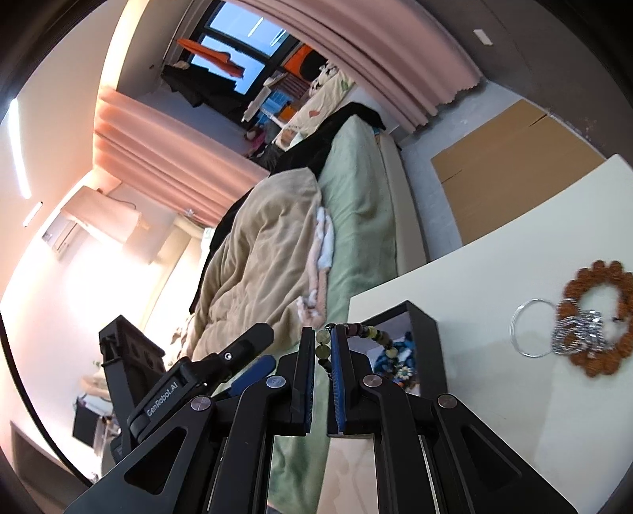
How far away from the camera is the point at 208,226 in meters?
2.275

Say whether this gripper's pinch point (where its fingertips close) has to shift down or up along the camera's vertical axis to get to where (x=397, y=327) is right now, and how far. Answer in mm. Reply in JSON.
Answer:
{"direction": "down", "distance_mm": 22}

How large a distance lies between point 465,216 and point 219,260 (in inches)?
36.28

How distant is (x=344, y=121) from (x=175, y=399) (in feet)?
4.048

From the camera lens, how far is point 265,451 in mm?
51

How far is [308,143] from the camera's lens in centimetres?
106.0

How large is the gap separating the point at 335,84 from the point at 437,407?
1666 millimetres

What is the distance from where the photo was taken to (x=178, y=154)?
1.596 m

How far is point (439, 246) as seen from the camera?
0.822 meters

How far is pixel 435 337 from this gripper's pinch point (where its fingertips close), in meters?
0.137

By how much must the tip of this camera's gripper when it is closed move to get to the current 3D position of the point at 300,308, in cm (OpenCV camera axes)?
(-3.4, 2.6, 28.4)

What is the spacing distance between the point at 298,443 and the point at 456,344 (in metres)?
0.255

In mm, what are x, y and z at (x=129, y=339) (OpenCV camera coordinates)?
(-161, 58, 154)

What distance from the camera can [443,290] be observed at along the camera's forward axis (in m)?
0.241

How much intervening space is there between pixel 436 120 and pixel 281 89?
4.791 feet

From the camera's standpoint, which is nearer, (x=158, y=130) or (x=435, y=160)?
(x=435, y=160)

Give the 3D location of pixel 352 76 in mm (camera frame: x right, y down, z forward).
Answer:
(182, -1095, 1030)

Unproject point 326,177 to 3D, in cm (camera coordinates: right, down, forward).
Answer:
(2.1, -32.9, 80.6)

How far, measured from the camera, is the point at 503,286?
18.1 cm

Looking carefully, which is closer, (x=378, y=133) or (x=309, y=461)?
(x=309, y=461)

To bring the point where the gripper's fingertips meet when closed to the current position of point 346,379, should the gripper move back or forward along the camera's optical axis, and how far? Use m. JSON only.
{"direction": "back", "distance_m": 0.051}

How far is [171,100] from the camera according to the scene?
5.150 ft

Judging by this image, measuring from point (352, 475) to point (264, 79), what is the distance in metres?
2.830

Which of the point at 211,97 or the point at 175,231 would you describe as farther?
the point at 175,231

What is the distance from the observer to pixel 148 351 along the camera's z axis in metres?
0.184

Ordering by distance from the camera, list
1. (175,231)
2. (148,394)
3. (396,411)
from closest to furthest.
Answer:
1. (396,411)
2. (148,394)
3. (175,231)

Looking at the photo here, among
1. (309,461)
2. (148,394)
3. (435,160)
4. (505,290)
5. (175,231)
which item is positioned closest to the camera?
(148,394)
